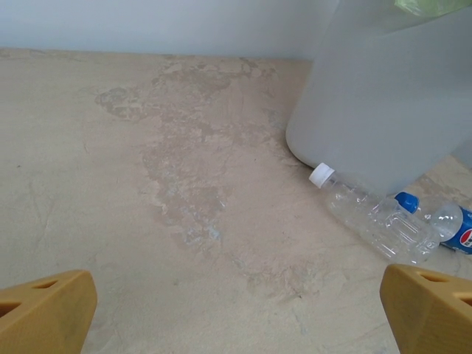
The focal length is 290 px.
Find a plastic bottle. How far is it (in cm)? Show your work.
Pixel: (402, 236)
Endpoints: (314, 170), (427, 256)
Span in the image = sqrt((427 - 314)**2 + (256 - 170)**2) = 142 px
Real span ~ 16.9 cm
Depth = focal length * real span / span in the image = 290 * 16.9 / 142 = 34.5 cm
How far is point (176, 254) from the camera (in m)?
0.29
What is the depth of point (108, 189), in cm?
32.5
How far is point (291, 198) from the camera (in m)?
0.39
